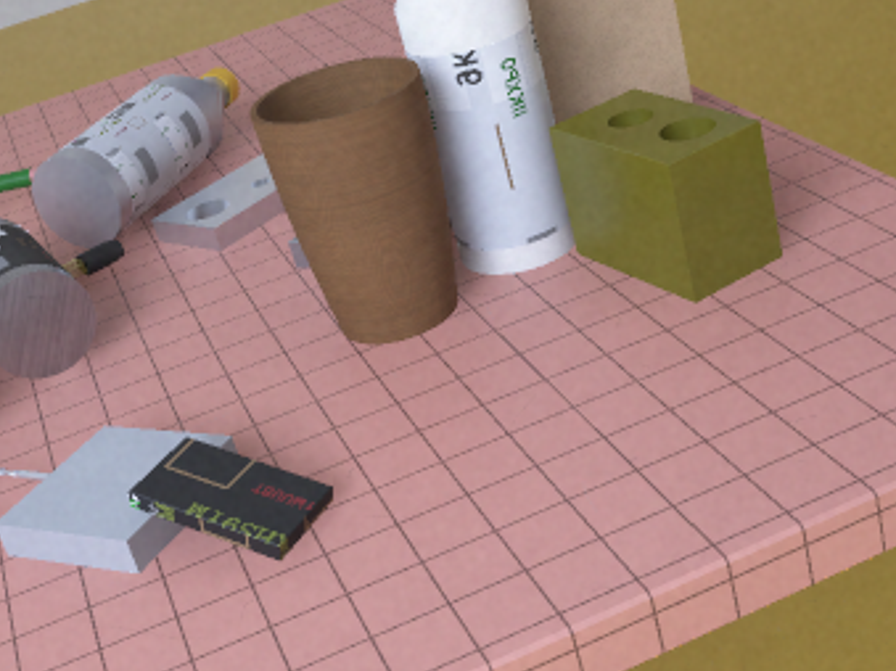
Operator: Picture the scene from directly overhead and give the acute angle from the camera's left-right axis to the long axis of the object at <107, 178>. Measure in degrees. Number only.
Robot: 69
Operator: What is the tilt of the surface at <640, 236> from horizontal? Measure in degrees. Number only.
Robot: 90
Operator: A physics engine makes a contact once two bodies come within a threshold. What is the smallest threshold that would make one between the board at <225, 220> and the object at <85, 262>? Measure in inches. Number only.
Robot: 1.0
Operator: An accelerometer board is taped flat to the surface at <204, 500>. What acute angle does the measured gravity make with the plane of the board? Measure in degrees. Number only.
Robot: 75
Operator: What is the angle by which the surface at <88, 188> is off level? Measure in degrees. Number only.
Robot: 90
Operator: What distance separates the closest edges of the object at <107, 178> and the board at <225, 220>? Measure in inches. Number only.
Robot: 0.8
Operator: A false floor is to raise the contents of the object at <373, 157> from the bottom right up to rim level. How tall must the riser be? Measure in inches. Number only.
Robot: 4.8
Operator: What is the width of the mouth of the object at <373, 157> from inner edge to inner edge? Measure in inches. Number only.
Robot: 3.2
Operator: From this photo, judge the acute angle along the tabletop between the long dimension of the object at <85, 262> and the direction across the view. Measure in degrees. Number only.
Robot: 40
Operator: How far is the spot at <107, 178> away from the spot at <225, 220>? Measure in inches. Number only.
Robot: 3.6
